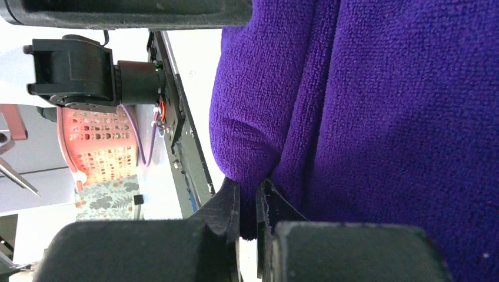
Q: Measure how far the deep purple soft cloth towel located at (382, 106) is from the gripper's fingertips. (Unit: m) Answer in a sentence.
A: From the end effector fingertips to the deep purple soft cloth towel located at (382, 106) it is 0.084 metres.
